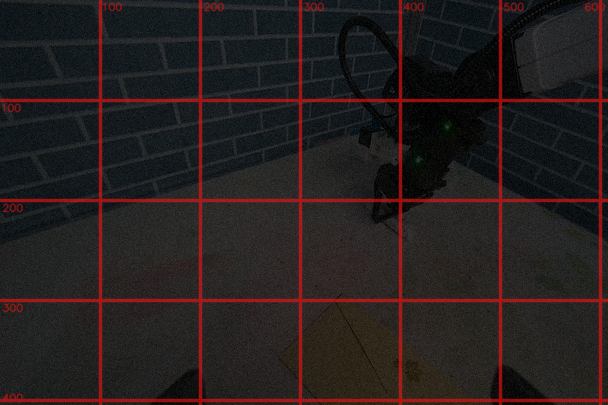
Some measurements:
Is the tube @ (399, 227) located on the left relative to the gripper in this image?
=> No.
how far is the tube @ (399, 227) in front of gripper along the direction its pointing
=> 368 millimetres.
